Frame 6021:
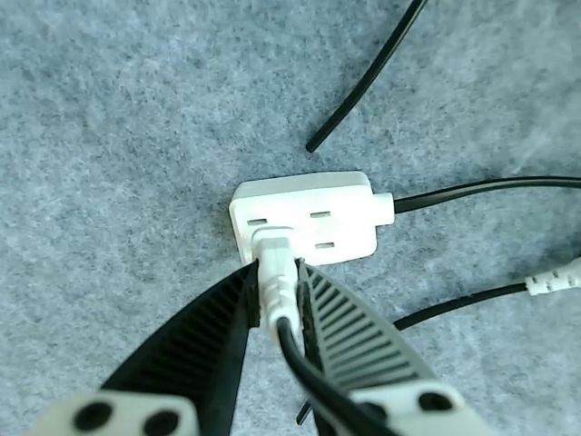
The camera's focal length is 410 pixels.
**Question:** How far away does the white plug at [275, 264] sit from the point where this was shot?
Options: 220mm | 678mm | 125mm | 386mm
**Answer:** 125mm

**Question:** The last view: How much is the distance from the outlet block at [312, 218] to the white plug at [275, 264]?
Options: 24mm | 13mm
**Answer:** 24mm

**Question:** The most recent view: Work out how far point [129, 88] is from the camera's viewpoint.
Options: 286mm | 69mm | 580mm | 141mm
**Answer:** 141mm

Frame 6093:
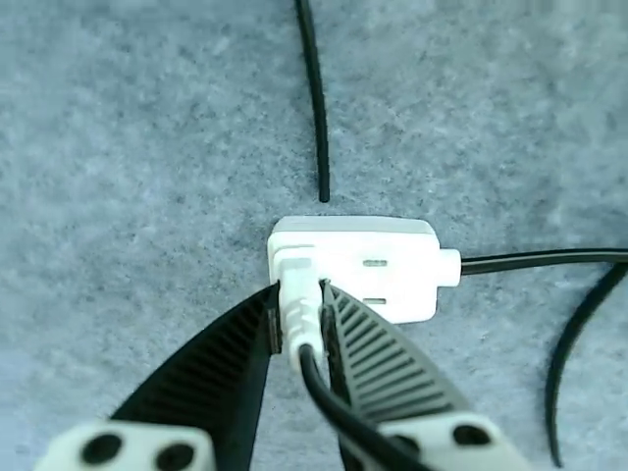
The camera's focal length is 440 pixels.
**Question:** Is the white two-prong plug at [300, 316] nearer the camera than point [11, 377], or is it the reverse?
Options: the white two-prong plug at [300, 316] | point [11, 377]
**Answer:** the white two-prong plug at [300, 316]

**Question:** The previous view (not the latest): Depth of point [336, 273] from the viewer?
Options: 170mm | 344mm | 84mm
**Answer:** 170mm

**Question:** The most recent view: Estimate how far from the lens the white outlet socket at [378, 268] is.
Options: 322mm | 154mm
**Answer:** 154mm

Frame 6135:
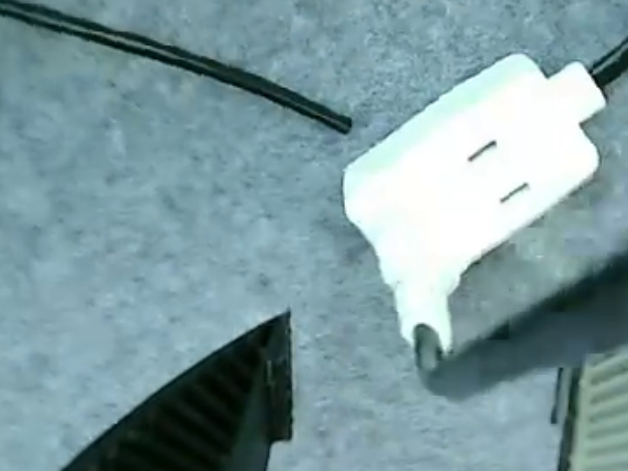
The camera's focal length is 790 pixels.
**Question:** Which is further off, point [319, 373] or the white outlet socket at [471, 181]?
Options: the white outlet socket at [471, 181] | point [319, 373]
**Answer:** point [319, 373]

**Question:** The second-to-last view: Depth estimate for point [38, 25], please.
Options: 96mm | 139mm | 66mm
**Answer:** 139mm

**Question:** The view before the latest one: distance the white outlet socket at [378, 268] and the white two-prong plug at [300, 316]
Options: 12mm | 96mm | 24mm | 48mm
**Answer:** 48mm

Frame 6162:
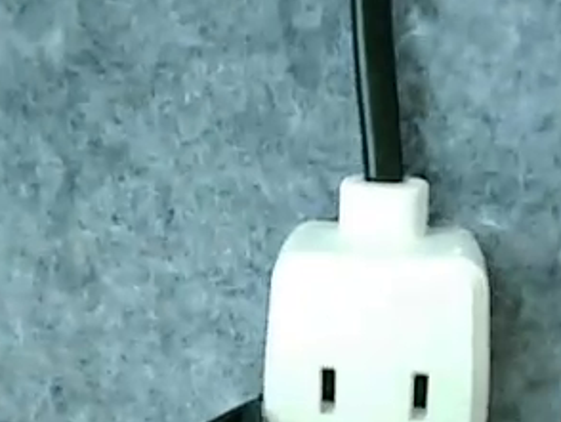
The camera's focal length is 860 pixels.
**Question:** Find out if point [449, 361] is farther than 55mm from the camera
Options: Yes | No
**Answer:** Yes

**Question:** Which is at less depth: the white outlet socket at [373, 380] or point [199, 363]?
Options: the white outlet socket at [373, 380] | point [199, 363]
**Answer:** the white outlet socket at [373, 380]

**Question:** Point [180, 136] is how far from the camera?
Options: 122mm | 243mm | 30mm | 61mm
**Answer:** 122mm

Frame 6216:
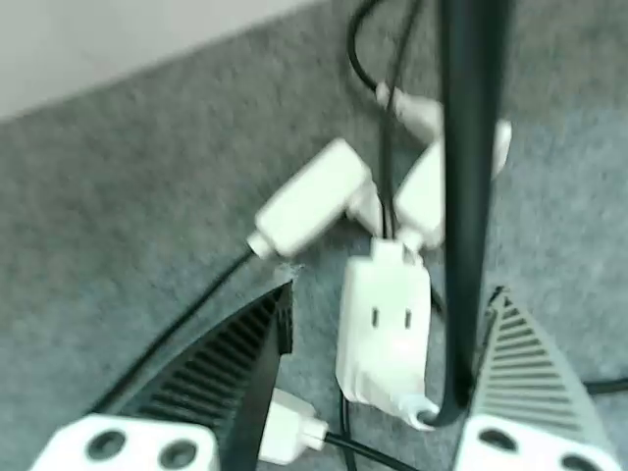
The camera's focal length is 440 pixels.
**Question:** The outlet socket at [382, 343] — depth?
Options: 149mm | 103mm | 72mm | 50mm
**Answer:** 149mm

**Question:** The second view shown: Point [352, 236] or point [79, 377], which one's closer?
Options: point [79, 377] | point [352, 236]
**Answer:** point [352, 236]

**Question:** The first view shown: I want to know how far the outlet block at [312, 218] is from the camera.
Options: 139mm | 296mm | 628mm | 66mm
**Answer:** 139mm

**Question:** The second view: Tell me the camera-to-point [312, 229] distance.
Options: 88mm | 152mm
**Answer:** 152mm

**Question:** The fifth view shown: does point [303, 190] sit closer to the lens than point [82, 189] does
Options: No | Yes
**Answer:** Yes

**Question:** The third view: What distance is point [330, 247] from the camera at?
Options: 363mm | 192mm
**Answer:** 192mm

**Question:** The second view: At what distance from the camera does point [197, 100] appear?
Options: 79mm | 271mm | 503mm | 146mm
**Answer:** 146mm

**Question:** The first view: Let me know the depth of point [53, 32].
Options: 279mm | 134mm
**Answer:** 134mm

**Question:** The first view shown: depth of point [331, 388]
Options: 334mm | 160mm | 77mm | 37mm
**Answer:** 77mm

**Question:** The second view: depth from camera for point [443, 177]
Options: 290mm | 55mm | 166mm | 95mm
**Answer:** 166mm

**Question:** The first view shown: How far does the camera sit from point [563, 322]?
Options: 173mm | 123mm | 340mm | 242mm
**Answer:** 173mm

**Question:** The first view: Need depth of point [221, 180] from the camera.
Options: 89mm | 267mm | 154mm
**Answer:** 154mm

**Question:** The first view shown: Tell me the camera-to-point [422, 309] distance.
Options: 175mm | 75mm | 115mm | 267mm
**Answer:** 175mm

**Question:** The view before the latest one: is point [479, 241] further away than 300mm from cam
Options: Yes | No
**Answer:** No

